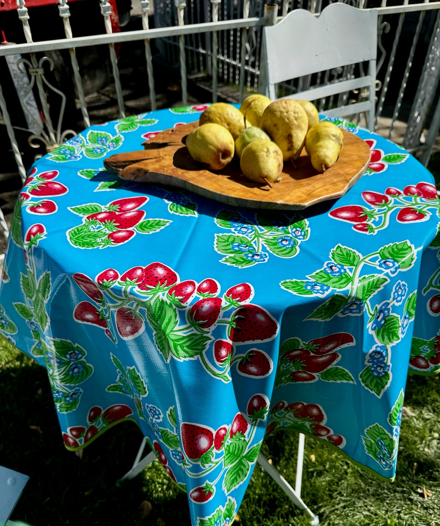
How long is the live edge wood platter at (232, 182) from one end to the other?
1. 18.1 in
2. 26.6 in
1
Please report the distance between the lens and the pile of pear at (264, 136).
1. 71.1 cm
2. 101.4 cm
2
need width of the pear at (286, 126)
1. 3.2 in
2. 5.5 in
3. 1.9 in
1
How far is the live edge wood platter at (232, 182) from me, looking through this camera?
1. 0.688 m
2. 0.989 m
2
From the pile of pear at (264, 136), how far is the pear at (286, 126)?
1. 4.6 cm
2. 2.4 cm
1
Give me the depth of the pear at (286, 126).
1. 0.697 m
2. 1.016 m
2
